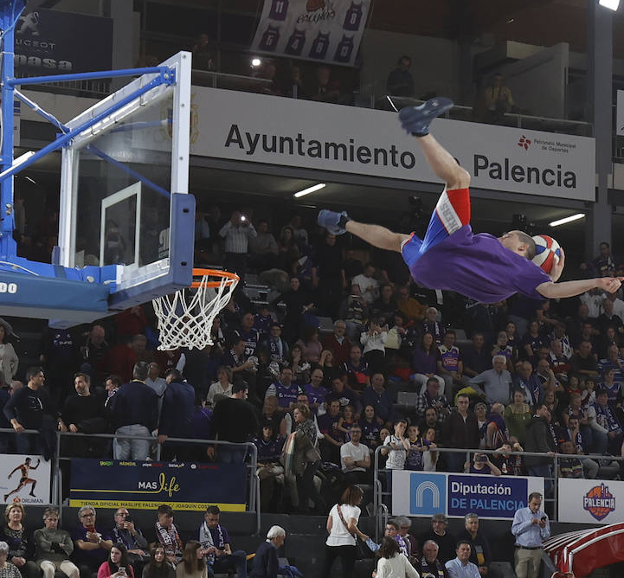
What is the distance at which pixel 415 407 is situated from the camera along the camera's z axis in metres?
23.5

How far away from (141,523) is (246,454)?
6.60ft

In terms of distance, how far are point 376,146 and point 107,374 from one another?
778 cm

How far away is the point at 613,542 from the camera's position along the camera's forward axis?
69.4 ft

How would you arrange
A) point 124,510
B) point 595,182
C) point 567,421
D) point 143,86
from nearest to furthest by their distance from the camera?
point 143,86
point 124,510
point 567,421
point 595,182

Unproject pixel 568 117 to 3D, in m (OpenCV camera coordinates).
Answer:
(5.26, -3.53, 29.86)

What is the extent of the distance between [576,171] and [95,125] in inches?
687

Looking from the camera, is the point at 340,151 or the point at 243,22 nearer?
the point at 340,151

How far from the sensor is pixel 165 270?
10.5 meters

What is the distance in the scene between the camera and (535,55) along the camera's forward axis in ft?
98.4

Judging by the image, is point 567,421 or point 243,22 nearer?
point 567,421

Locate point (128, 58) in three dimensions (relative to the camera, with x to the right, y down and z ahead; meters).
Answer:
(-3.06, -3.85, 24.87)

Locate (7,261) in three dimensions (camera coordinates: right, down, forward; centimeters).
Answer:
(-222, -19, 1085)

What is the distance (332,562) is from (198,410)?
303 centimetres

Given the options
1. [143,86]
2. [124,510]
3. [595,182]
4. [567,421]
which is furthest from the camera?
[595,182]

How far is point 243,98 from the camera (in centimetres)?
2560

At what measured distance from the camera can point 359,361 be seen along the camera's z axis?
2335 cm

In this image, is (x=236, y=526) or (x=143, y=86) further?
(x=236, y=526)

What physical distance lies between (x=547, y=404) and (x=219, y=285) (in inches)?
464

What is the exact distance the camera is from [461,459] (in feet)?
74.8

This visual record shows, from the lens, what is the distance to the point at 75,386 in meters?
20.2

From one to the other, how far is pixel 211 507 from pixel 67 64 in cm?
857

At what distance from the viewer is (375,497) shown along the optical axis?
20637mm
